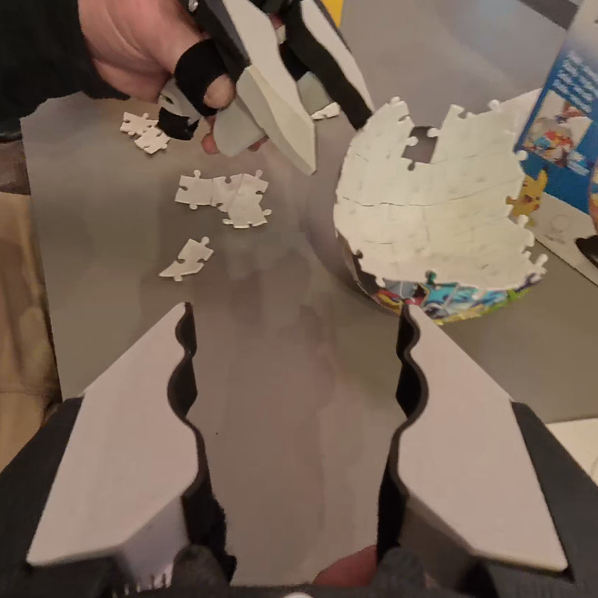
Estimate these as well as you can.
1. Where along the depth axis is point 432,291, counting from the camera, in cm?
19.9 cm.
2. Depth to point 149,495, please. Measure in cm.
6.5 cm.
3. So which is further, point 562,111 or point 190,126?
Point 190,126.
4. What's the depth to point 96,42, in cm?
25.4 cm.
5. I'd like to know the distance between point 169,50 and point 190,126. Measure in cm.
8.3 cm.
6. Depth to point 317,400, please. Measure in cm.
24.2 cm.
